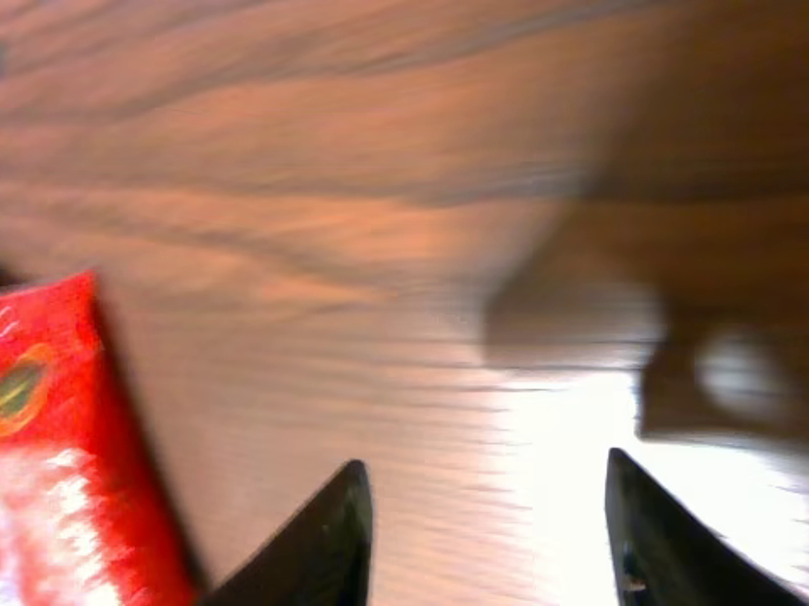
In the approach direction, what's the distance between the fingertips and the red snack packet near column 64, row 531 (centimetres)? 6.4 centimetres in the pointing direction.
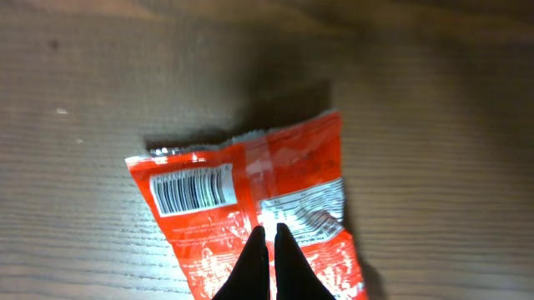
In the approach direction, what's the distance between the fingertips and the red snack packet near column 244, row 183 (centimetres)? 3.7 centimetres in the pointing direction.
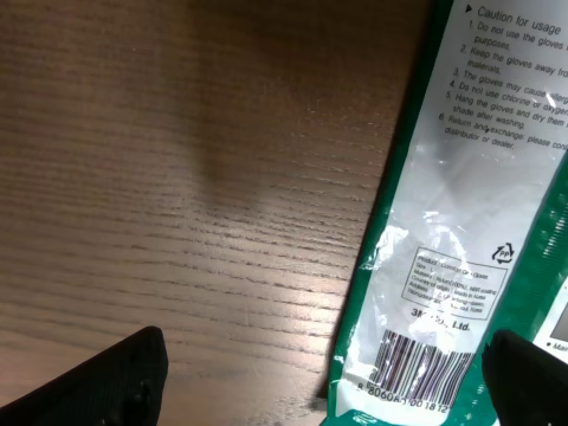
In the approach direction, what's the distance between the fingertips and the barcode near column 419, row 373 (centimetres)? 4.2 centimetres in the pointing direction.
